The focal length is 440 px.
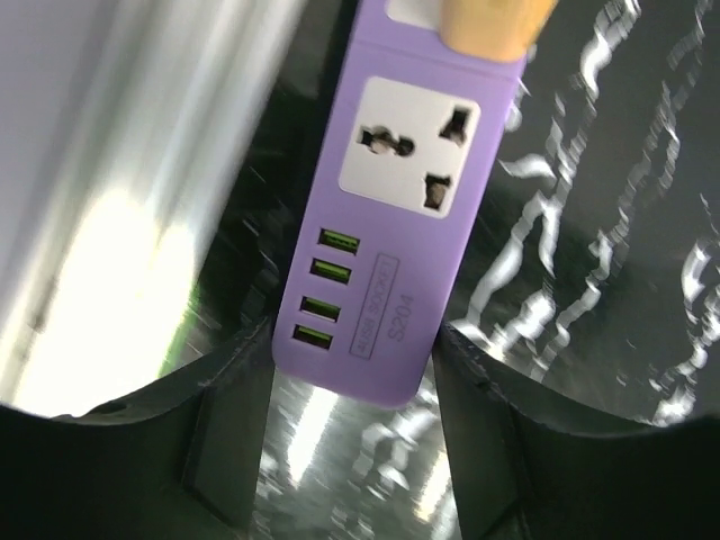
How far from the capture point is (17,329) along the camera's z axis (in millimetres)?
145

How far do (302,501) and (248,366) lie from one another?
110mm

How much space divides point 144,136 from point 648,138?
0.203 meters

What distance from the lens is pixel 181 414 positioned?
0.225ft

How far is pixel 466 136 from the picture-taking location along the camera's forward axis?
0.126m

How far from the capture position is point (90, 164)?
141 millimetres

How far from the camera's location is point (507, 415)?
0.076 metres

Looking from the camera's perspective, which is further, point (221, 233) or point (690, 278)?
point (690, 278)

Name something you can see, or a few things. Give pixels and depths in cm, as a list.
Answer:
- yellow plug [489, 23]: 11.0 cm
- strip [394, 225]: 13.0 cm

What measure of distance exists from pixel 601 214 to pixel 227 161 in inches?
6.21

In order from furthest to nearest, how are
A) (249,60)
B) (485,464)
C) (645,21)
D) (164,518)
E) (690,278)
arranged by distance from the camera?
(690,278)
(645,21)
(249,60)
(485,464)
(164,518)

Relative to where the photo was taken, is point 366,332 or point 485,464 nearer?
point 485,464

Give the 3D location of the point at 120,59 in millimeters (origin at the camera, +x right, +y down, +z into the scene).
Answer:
(-77, -68, 138)

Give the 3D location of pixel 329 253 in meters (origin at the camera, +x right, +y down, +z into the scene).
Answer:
(-0.010, -0.006, 0.132)

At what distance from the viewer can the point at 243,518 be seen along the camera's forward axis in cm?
10.5

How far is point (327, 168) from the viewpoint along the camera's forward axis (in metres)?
0.129

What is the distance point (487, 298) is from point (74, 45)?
0.562ft

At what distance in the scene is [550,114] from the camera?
0.176 metres
